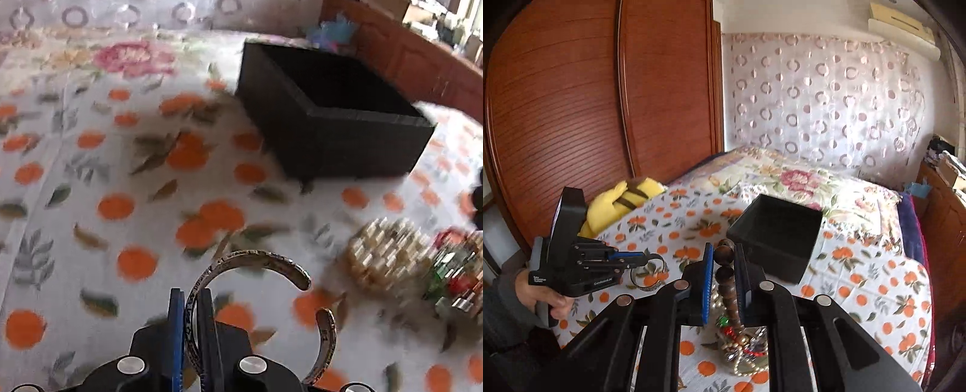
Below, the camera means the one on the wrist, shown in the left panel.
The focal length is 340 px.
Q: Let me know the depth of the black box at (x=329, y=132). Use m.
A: about 0.210 meters
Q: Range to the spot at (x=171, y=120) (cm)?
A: about 26.4 centimeters
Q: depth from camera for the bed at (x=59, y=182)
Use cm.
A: about 19.3 centimeters
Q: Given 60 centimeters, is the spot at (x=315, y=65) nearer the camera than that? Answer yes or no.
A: yes
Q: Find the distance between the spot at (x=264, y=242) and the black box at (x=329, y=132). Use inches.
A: about 3.3 inches
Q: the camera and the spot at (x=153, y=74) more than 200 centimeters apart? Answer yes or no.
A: no
